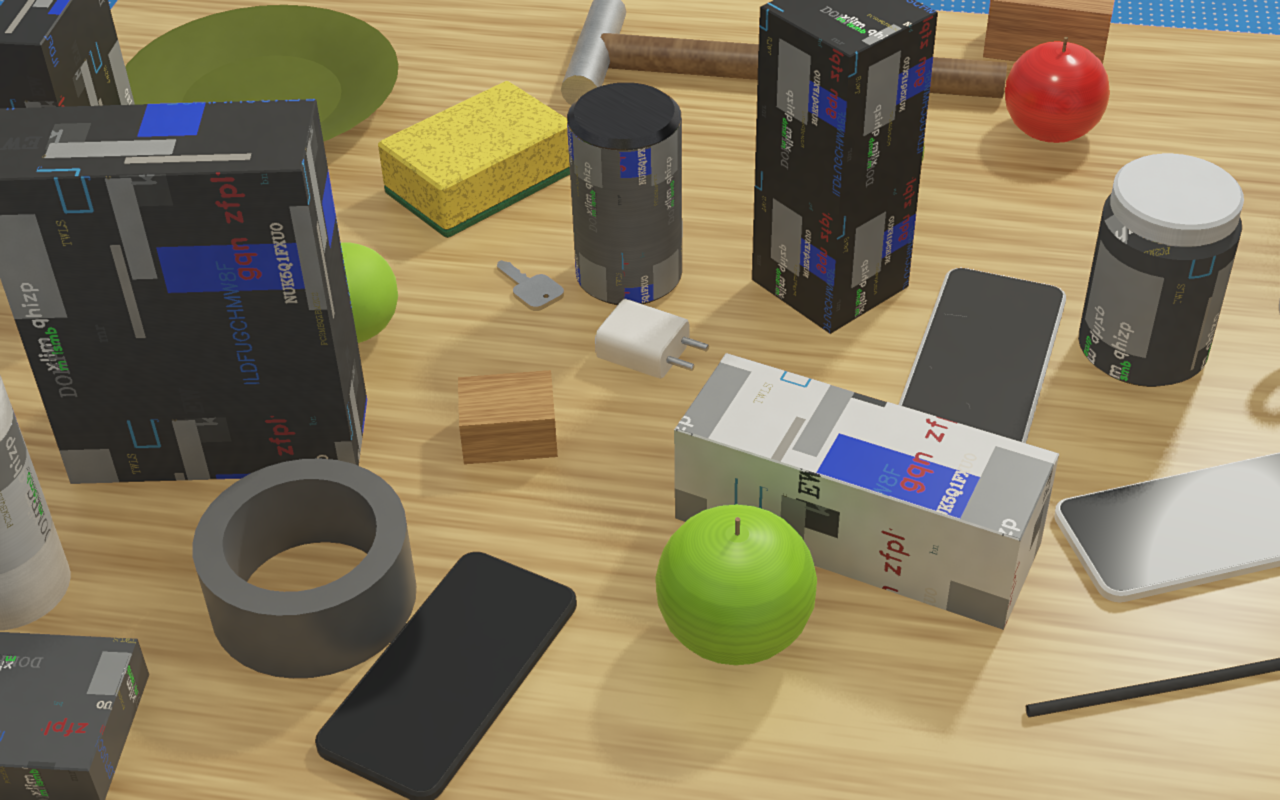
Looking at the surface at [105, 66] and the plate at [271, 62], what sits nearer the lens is the surface at [105, 66].
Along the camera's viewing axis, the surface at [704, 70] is one hundred twenty-five centimetres out.
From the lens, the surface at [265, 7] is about one hundred thirty centimetres away.
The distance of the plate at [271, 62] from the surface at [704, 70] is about thirty-one centimetres.
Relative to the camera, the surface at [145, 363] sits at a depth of ninety-one centimetres.
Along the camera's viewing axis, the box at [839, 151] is ninety-six centimetres out.
